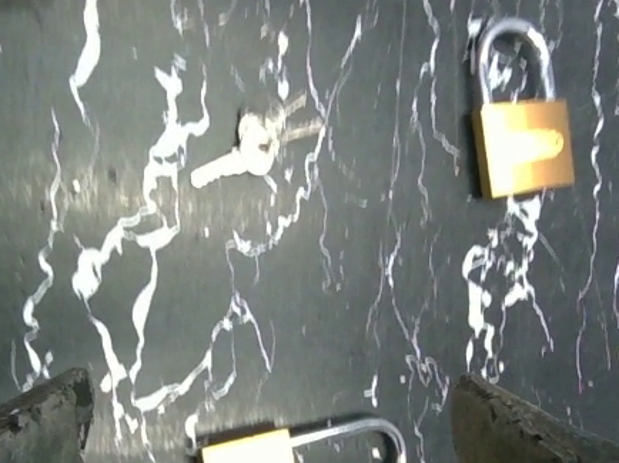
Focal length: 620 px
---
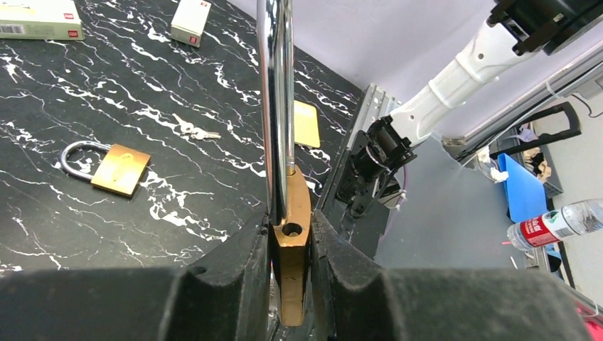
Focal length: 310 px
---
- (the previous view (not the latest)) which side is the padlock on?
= right
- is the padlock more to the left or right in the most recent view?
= left
